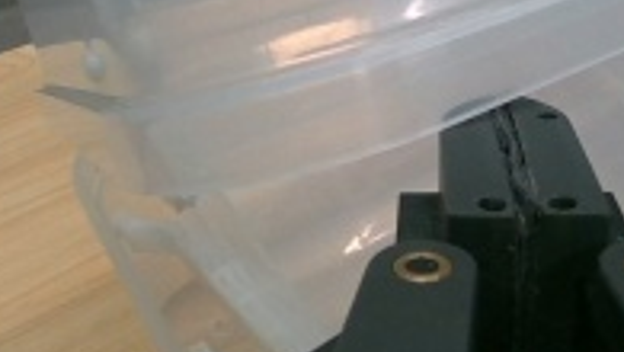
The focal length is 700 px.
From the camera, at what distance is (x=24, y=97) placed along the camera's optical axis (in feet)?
1.366

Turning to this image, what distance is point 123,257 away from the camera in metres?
0.334

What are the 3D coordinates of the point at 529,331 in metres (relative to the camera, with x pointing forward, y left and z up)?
(0.082, -0.026, -0.019)

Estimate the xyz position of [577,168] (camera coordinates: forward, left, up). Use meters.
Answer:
(0.086, -0.034, 0.001)

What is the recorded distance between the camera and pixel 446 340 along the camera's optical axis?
6.3 centimetres

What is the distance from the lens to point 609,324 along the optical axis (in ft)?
0.223

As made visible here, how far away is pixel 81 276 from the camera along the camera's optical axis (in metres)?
0.329

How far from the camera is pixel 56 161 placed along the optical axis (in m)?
0.381

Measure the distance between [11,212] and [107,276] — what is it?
0.209ft

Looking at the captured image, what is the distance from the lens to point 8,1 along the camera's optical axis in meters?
1.534

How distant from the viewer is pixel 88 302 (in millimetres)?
320

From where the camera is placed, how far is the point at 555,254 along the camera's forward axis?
0.259 feet

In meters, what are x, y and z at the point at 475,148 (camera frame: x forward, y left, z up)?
(0.097, -0.023, 0.004)
